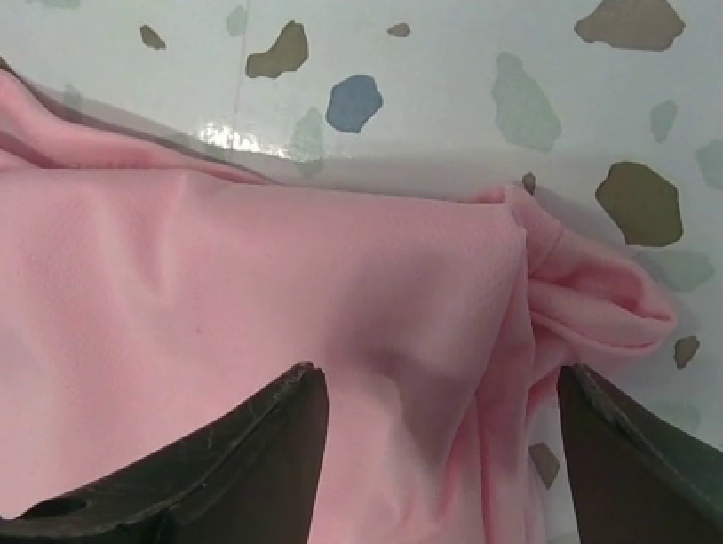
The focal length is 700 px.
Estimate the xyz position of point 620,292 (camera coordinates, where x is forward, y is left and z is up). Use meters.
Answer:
(0.144, -0.055, -0.004)

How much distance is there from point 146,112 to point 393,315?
9.5 centimetres

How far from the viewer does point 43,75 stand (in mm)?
206

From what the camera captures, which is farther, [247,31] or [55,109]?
[55,109]

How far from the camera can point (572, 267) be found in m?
0.145

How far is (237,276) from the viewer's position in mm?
164

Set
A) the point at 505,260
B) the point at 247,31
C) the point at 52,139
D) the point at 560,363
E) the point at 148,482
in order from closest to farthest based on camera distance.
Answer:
1. the point at 148,482
2. the point at 505,260
3. the point at 560,363
4. the point at 247,31
5. the point at 52,139

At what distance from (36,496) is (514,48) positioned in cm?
18.5

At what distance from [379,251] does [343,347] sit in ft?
0.085

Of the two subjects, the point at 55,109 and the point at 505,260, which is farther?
the point at 55,109

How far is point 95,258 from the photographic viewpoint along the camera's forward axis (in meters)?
0.183

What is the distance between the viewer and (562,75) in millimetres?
146

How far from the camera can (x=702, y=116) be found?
0.137m

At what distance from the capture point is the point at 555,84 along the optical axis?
0.147 m

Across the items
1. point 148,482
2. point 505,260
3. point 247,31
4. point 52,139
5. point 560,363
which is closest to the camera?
point 148,482

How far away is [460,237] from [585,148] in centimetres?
3.9

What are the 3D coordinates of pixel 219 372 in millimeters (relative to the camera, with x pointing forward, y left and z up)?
(180, 35, -25)

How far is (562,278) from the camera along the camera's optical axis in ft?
0.480

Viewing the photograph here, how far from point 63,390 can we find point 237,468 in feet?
0.402

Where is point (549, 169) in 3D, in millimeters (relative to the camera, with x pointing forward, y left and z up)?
(153, -42, 23)

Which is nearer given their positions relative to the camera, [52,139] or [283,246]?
[283,246]

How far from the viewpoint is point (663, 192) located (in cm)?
14.4

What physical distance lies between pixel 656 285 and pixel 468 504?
63mm
